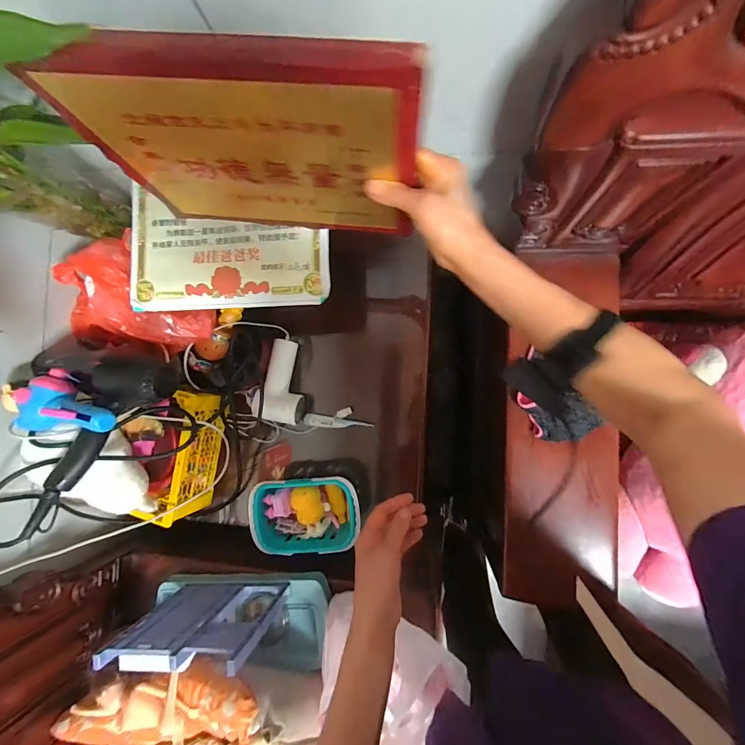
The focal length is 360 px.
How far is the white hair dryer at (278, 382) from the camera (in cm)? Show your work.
Edge pixels: (296, 342), (267, 421)
Real size: about 15.7 cm
Apparent size = sqrt((296 - 267)^2 + (421 - 342)^2) = 84 px
Depth = focal length * real size / apparent size = 360 * 15.7 / 84 = 67.3 cm
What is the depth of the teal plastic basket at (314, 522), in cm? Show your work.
Edge pixels: (248, 516), (360, 516)
Real size: about 19.7 cm
Apparent size = 360 - 248 = 112 px
Depth = focal length * real size / apparent size = 360 * 19.7 / 112 = 63.3 cm
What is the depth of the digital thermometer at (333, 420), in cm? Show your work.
Edge pixels: (302, 419), (373, 426)
Real size: about 13.2 cm
Apparent size = sqrt((373 - 302)^2 + (426 - 419)^2) = 71 px
Depth = focal length * real size / apparent size = 360 * 13.2 / 71 = 66.9 cm
